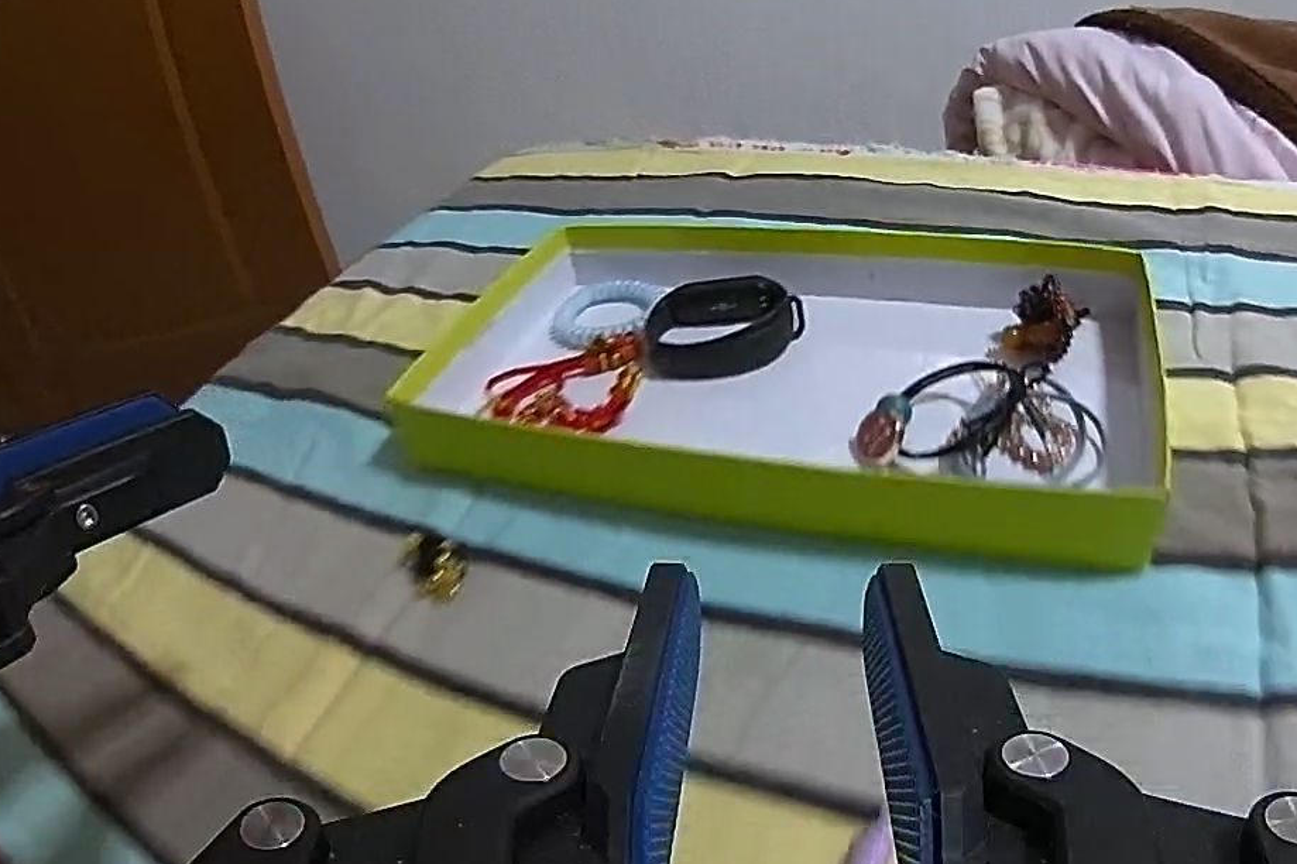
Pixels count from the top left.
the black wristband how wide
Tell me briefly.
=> Probably around 0.071 m.
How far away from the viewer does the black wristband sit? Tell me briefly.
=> Roughly 0.384 m.
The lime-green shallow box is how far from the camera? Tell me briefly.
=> It's about 0.387 m away.
